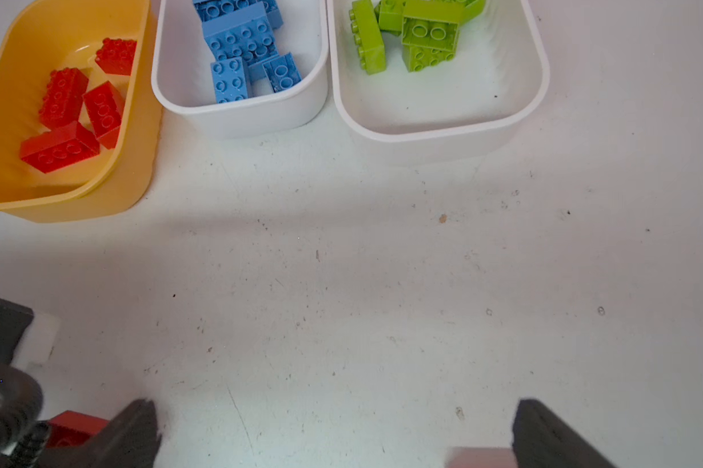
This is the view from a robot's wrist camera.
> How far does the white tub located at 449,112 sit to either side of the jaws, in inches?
Estimate: 4.5 inches to the right.
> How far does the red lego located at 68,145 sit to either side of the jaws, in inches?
Estimate: 10.2 inches to the left.
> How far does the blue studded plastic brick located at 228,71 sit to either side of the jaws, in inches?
Estimate: 3.7 inches to the left.
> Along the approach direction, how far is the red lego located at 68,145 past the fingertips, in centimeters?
31.1 centimeters from the fingertips.
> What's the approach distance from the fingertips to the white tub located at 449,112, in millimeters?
The white tub located at 449,112: 292 millimeters.
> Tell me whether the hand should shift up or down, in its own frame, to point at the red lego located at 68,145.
Shift down.
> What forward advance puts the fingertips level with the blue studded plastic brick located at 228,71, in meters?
It's 0.320 meters.
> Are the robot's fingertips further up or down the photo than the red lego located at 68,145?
The robot's fingertips are further down in the photo.
